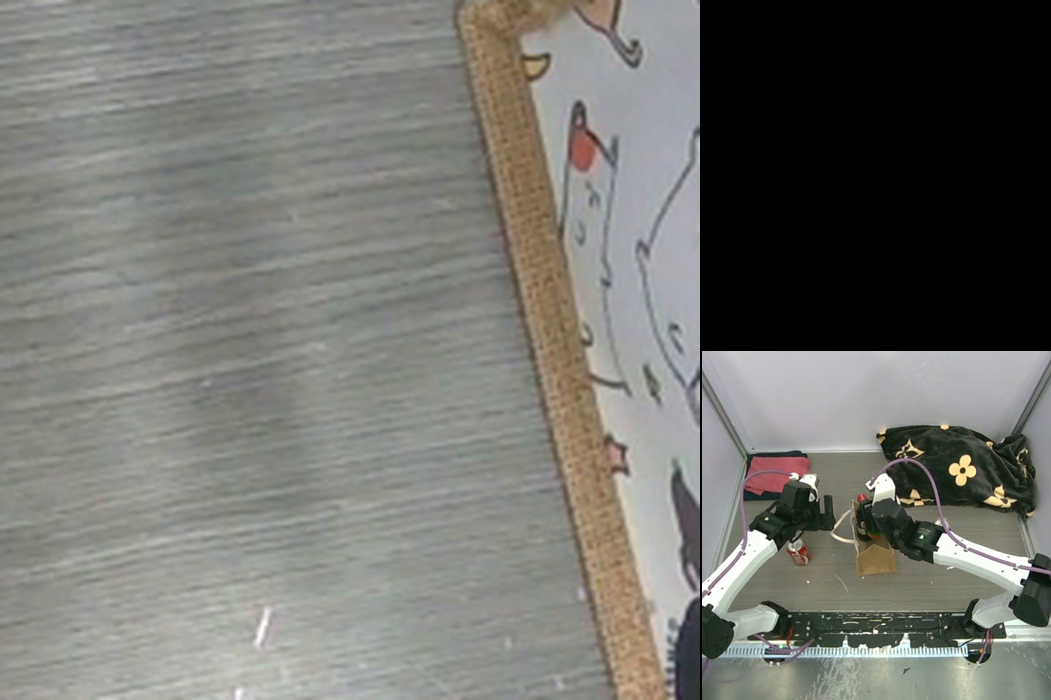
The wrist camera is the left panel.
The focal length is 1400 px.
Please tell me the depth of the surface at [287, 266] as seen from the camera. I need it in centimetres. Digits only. 32.1
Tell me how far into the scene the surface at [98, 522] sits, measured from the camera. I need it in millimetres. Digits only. 313
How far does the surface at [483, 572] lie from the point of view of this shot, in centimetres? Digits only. 33.0
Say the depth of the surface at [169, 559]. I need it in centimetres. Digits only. 31.6
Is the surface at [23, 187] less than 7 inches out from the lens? nope
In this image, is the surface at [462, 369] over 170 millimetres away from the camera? yep
